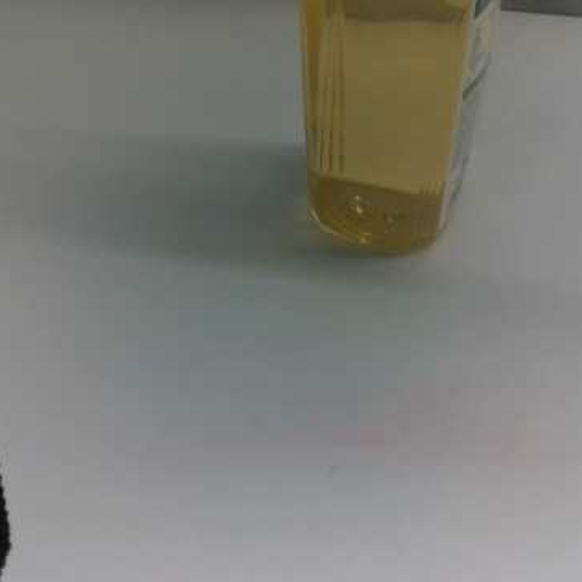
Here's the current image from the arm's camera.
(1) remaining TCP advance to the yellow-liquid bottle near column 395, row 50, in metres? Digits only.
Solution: 0.136
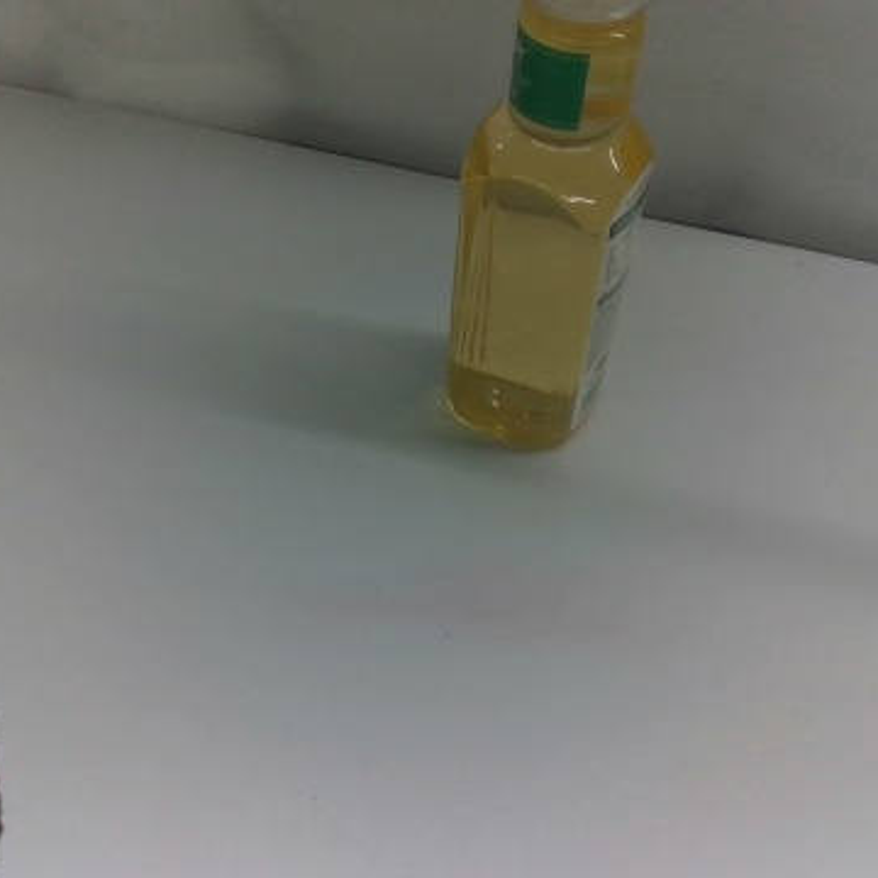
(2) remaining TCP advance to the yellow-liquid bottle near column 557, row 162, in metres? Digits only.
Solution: 0.272
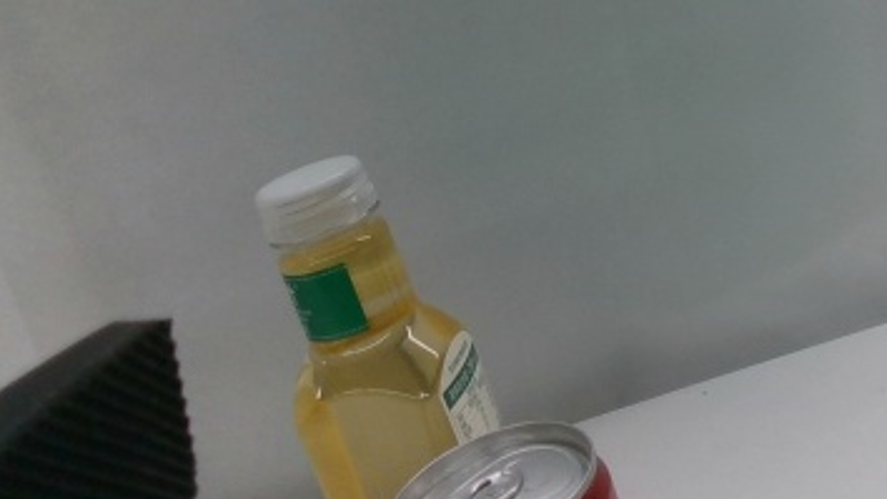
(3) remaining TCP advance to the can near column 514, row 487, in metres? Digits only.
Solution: 0.125
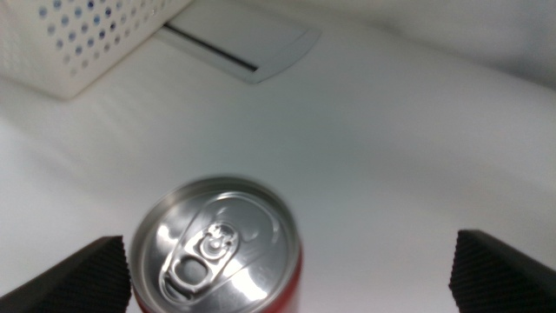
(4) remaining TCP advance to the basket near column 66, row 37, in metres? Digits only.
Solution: 0.264
